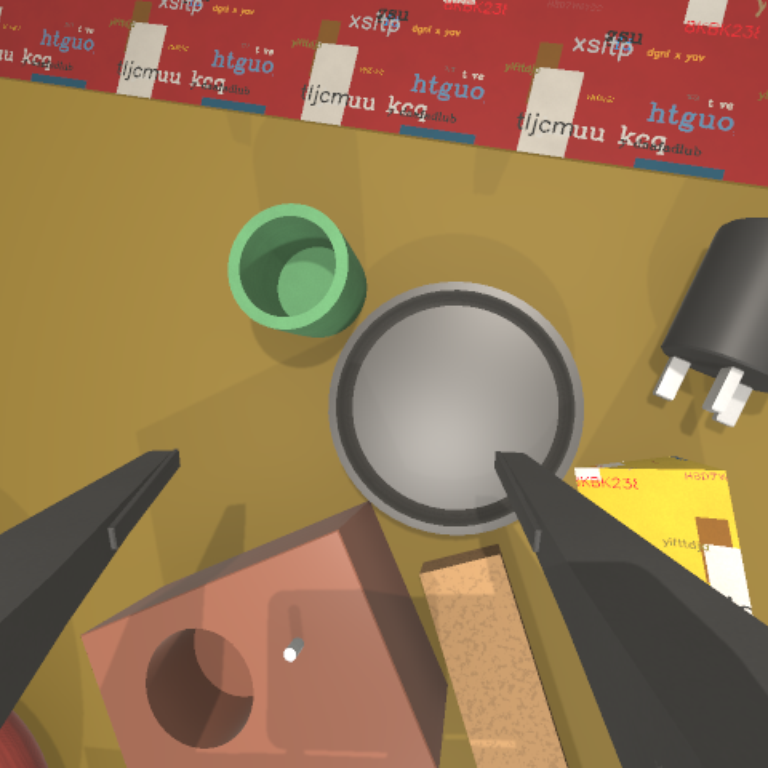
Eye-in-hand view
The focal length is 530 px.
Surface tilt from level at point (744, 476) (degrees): 0 deg
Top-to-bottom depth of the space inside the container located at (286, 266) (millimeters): 35 millimeters
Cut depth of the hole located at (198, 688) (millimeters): 32 millimeters
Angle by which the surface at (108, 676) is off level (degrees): 0 deg
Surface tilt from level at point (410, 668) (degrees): 90 deg
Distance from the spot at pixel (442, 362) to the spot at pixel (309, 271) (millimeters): 69 millimeters
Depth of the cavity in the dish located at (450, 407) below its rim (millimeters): 12 millimeters
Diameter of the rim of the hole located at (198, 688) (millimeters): 40 millimeters
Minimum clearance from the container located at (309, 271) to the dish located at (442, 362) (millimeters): 6 millimeters
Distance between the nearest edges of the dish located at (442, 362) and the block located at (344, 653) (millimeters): 4 millimeters
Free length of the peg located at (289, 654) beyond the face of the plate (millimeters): 8 millimeters
